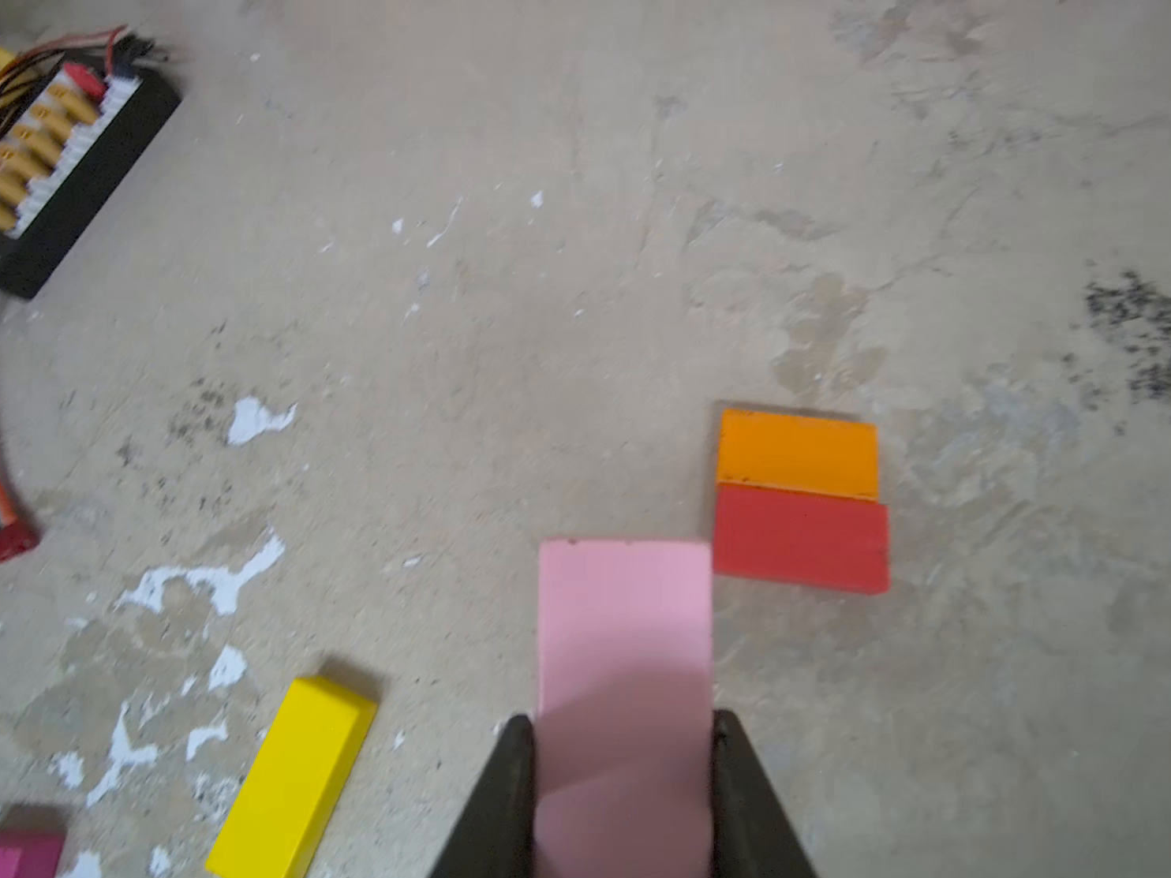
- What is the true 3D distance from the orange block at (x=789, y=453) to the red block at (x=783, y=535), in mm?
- 29 mm
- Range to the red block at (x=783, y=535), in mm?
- 189 mm
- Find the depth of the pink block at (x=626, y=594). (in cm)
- 8.4 cm
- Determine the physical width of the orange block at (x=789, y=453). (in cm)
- 2.7 cm
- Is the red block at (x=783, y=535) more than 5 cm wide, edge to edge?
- no
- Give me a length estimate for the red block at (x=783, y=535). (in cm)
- 6.0 cm
